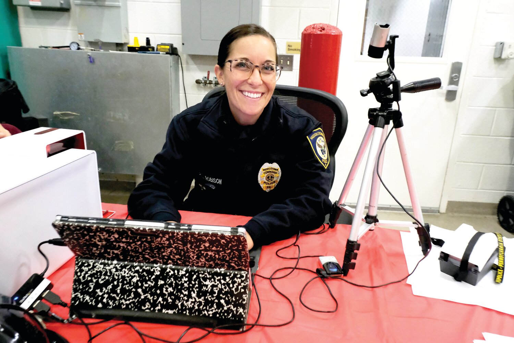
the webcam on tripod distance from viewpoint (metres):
0.91
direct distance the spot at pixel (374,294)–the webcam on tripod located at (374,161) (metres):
0.29
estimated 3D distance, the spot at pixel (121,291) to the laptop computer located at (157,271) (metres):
0.07
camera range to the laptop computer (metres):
0.69
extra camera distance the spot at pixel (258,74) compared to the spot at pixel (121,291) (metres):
0.33
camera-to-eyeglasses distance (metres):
1.04
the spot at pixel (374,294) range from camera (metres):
0.77
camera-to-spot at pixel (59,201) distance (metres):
0.78
